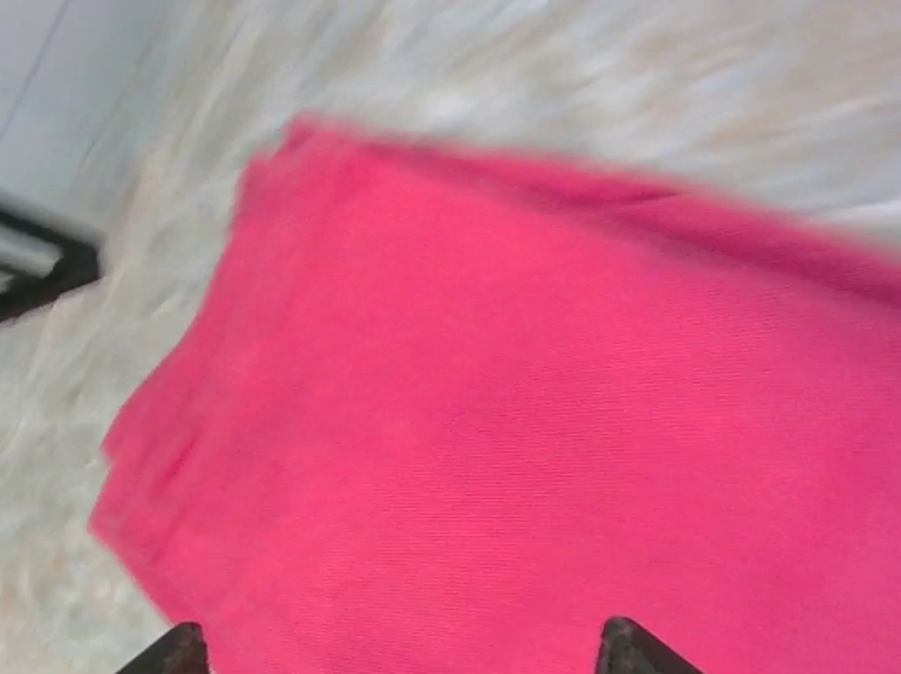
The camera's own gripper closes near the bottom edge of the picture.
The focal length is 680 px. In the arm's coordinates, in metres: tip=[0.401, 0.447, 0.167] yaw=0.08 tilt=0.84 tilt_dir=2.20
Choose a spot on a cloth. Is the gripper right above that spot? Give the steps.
Cloth: pixel (488, 403)
Spot straight below the gripper: (629, 610)
Gap right in the image ~ -0.045 m
Gap up in the image ~ 0.074 m
Image right, in the arm's axes = (cos(yaw), sin(yaw)) = (cos(0.08), sin(0.08)) = (0.997, 0.080)
Image up, in the arm's axes = (-sin(yaw), cos(yaw)) = (-0.080, 0.997)
Move = gap right * image right + gap up * image up = -0.045 * (0.997, 0.080) + 0.074 * (-0.080, 0.997) = (-0.051, 0.070) m
Target = tip + move = (0.401, 0.447) + (-0.051, 0.070) = (0.350, 0.517) m
Distance to move = sqrt((-0.051)**2 + 0.070**2) = 0.087 m
Lined up (within 0.02 m)? 0.087 >= 0.02, so no
